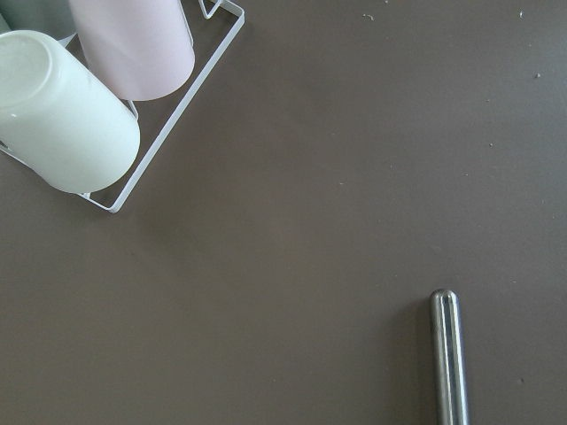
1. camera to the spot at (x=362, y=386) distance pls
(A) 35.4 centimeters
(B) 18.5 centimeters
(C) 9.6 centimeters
(A) 35.4 centimeters
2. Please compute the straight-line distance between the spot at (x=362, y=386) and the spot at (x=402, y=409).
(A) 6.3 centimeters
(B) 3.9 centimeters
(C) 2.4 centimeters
(B) 3.9 centimeters
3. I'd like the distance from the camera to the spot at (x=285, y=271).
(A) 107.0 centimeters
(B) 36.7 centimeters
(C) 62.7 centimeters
(B) 36.7 centimeters
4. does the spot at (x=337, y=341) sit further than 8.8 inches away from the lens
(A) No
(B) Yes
(B) Yes
